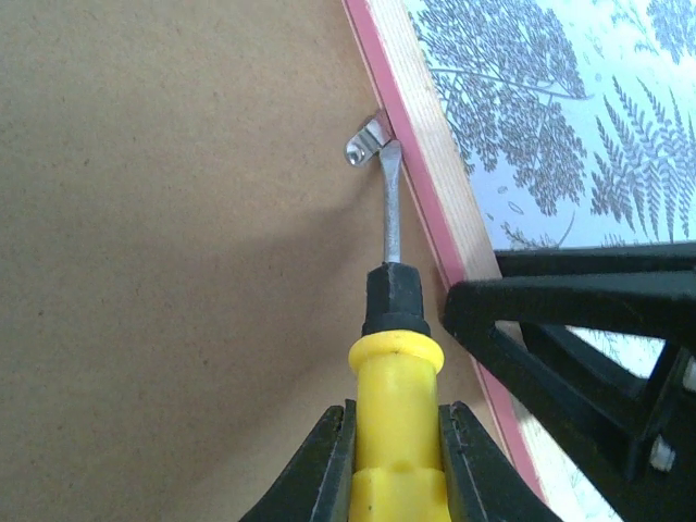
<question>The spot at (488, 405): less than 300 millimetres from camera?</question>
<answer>yes</answer>
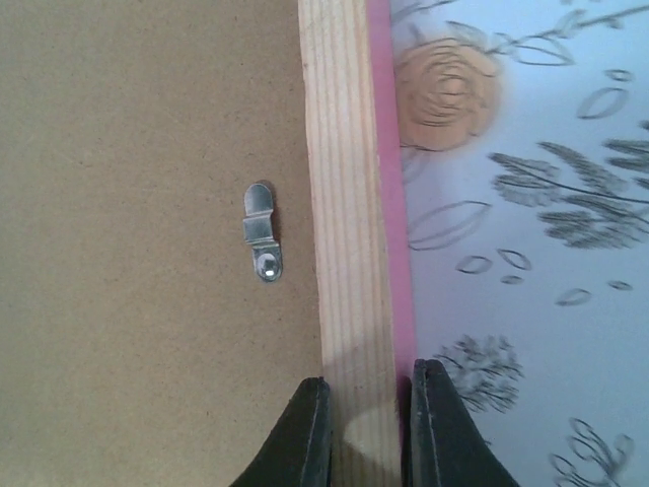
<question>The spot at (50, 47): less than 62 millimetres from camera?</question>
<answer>no</answer>
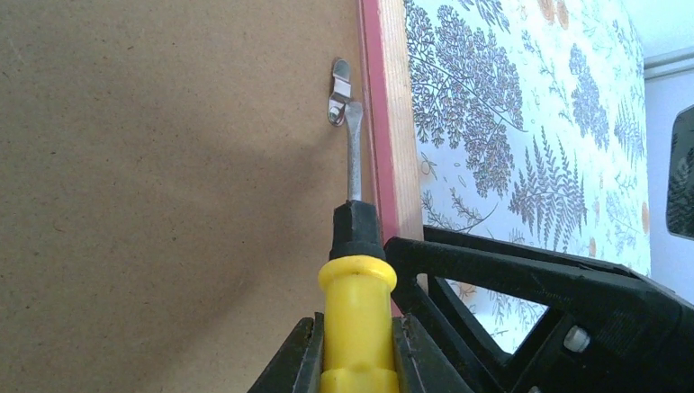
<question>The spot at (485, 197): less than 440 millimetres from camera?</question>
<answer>yes</answer>
